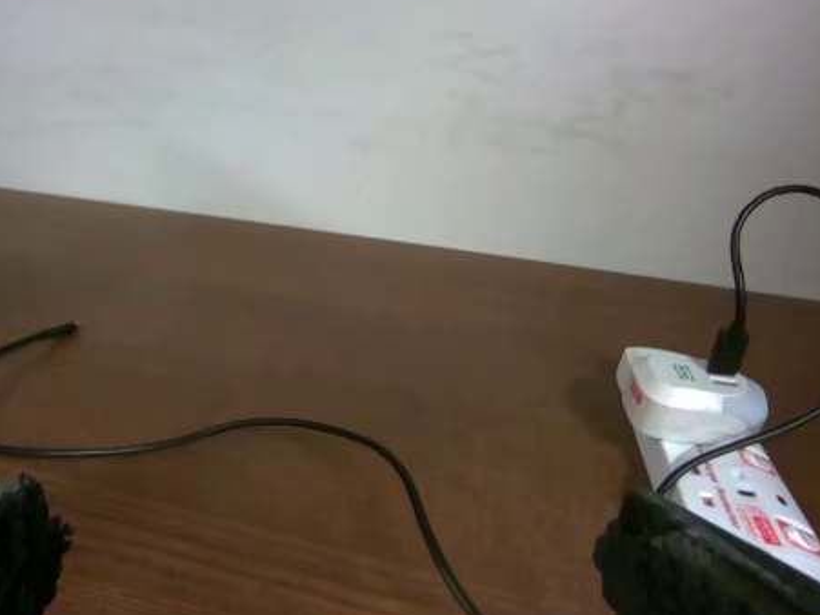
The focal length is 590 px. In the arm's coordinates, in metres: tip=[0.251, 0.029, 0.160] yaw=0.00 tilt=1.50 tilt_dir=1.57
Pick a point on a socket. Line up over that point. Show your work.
Socket: pixel (733, 490)
Spot straight below the gripper: below the image
Gap right in the image ≈ 0.217 m
Gap up in the image ≈ 0.157 m
Image right, in the arm's axes = (cos(yaw), sin(yaw)) = (cos(0.00), sin(0.00)) = (1.000, 0.000)
Image up, in the arm's axes = (-sin(yaw), cos(yaw)) = (0.000, 1.000)
Move = gap right × image right + gap up × image up = 0.217 × (1.000, 0.000) + 0.157 × (0.000, 1.000) = (0.217, 0.157) m
New position = tip + move = (0.251, 0.029) + (0.217, 0.157) = (0.468, 0.186) m
Length of the move = √(0.217² + 0.157²) = 0.268 m
Lined up to begin with (within 0.02 m)? 0.268 ≥ 0.02, so no
